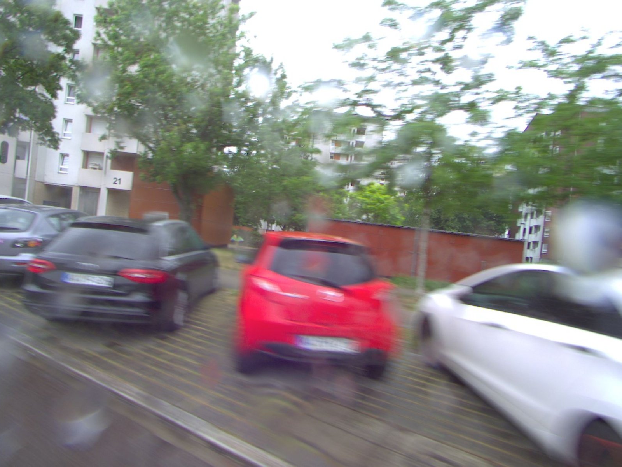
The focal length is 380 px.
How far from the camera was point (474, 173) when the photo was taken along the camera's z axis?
10162 mm

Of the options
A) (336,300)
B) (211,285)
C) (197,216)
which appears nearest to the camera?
(336,300)

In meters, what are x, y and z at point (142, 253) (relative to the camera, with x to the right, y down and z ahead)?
(-1.96, 0.23, 4.35)

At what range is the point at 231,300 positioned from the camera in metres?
7.41

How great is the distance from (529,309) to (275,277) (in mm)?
2224

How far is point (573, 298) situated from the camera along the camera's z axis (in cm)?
306

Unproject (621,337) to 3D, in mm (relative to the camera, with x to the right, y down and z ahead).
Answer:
(1909, 616, 2468)

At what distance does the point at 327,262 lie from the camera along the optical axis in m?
3.70

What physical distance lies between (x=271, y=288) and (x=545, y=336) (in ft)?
7.54

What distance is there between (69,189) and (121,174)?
8068 millimetres

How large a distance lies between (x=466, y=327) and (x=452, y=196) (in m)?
7.19

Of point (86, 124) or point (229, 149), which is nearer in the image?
point (229, 149)

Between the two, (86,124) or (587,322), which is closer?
(587,322)

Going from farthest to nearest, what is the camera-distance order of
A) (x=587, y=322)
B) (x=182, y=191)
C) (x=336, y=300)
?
(x=182, y=191), (x=336, y=300), (x=587, y=322)

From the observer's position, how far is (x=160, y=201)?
1660 centimetres

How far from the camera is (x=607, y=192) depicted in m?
9.43

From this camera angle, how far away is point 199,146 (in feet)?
41.4

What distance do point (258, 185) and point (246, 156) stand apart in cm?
513

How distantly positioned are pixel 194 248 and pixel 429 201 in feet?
20.2

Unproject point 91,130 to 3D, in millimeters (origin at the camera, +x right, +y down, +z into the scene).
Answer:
(-17295, -7767, 29427)

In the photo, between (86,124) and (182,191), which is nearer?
(182,191)

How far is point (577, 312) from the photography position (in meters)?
2.90

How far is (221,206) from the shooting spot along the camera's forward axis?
66.0 ft
